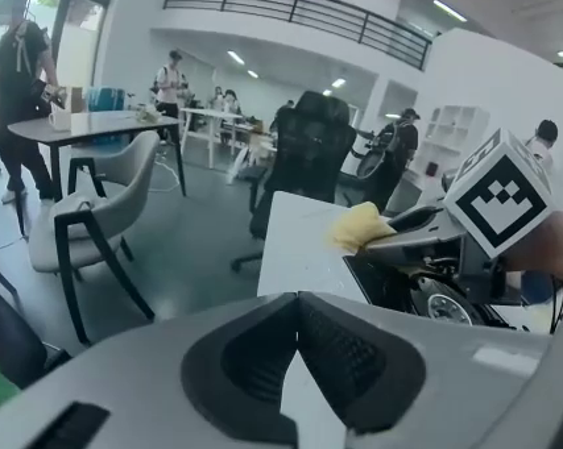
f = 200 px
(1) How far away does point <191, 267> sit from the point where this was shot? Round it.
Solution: Its depth is about 4 feet.
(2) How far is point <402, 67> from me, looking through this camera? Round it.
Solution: I'd estimate 9 feet.
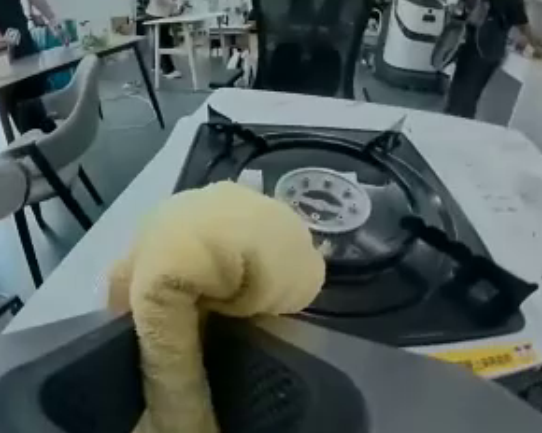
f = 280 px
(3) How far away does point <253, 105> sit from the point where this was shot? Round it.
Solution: Its depth is about 2 feet.
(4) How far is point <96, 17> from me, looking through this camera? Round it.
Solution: I'd estimate 12 feet.
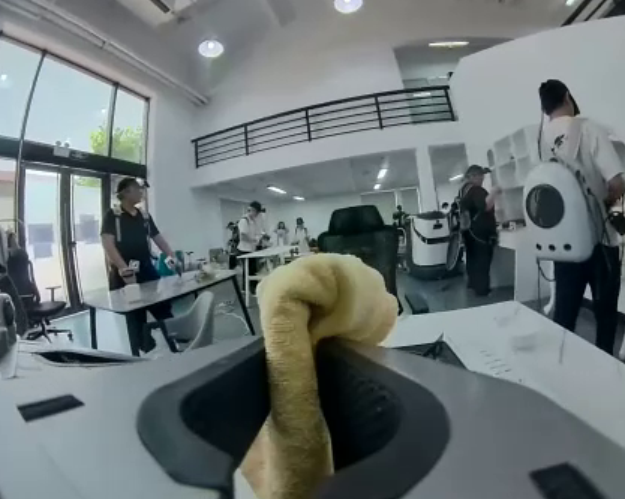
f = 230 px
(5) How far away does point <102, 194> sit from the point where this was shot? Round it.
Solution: Its depth is about 10 feet.
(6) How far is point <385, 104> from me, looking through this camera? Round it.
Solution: I'd estimate 13 feet.
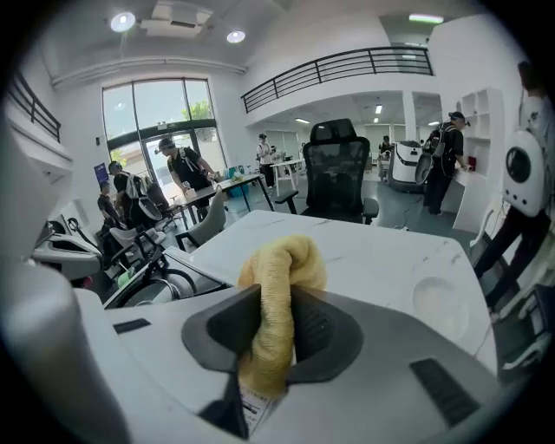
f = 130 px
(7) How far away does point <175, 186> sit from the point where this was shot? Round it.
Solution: Its depth is about 11 feet.
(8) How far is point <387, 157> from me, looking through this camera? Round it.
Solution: I'd estimate 9 feet.
